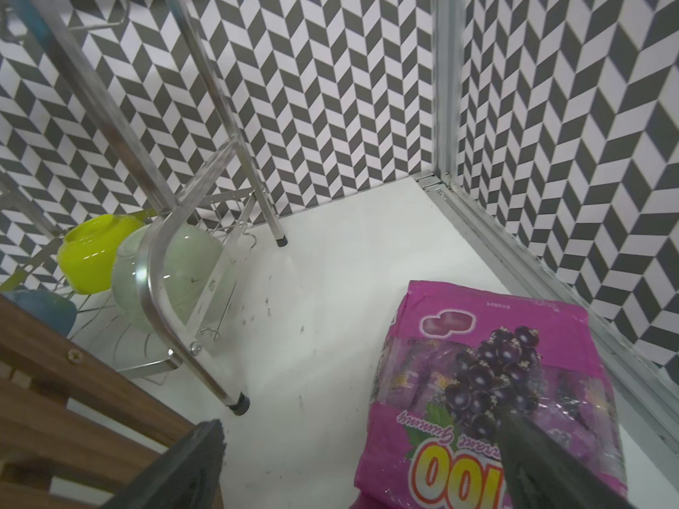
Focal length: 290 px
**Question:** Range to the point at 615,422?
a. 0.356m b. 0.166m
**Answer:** b

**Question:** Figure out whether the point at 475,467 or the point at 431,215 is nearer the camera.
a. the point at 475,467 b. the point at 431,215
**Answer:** a

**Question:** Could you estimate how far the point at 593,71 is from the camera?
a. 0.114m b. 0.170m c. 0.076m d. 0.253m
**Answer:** d

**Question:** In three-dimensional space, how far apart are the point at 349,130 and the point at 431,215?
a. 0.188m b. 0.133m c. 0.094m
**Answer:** a

